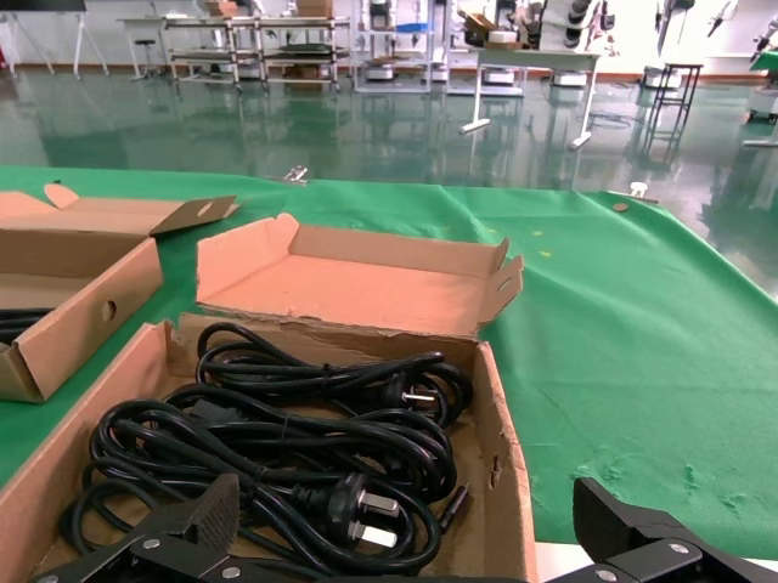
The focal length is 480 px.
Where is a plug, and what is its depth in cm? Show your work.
Location: (342, 504)
Endpoints: (302, 506), (398, 512)
Apparent span = √((398 − 302)² + (512 − 506)²) = 96 px
Physical span ≈ 4.9 cm
Distance from the camera = focal length × physical span ÷ apparent span = 480 × 4.9 ÷ 96 = 24.5 cm
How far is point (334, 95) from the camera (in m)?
4.495
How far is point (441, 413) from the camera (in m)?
0.305
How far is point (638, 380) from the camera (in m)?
0.350
